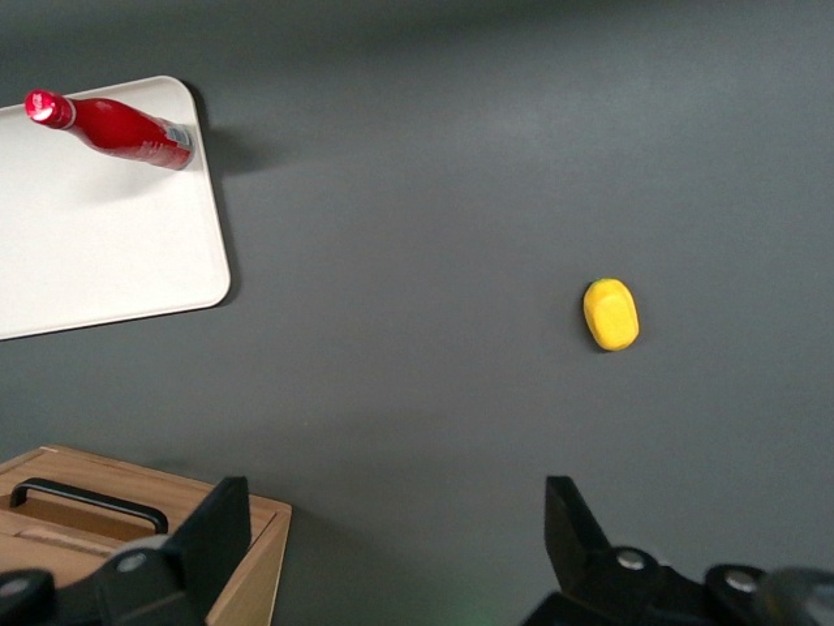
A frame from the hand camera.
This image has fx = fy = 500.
* **nearer to lens (the tray at column 111, row 240 / the bottle at column 111, row 127):** The bottle
* **the bottle at column 111, row 127 breadth:** 4.6cm
* **measured distance the tray at column 111, row 240 to the bottle at column 111, row 127:** 19.9cm
